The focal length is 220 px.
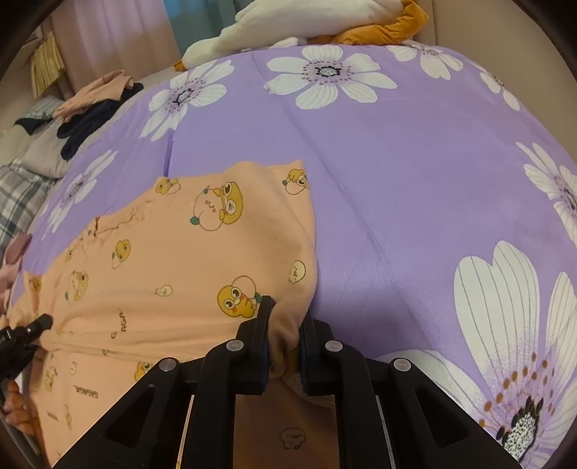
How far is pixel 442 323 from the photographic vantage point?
9.1 centimetres

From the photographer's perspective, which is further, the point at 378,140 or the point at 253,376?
the point at 378,140

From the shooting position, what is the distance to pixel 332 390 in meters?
0.064

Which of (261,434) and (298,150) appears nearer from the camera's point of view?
(261,434)

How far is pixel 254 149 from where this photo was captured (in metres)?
0.210

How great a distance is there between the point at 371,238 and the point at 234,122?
0.785 ft

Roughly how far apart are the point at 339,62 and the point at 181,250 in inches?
17.05

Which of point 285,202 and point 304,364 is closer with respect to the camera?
point 304,364

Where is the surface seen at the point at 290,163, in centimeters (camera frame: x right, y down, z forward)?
(0.2, -7.1, 17.7)

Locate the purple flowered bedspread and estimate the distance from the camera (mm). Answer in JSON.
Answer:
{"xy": [396, 180], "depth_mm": 154}

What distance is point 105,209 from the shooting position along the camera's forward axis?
0.717ft

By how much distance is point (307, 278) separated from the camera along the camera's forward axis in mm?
111

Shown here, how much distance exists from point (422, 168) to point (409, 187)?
3.3cm

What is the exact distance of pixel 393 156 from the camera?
0.172 m

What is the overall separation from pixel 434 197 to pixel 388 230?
55 millimetres

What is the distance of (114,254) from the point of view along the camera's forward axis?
0.155 metres

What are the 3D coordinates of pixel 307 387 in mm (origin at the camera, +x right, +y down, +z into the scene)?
(7, 47, 65)

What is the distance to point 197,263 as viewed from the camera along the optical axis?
0.133 metres
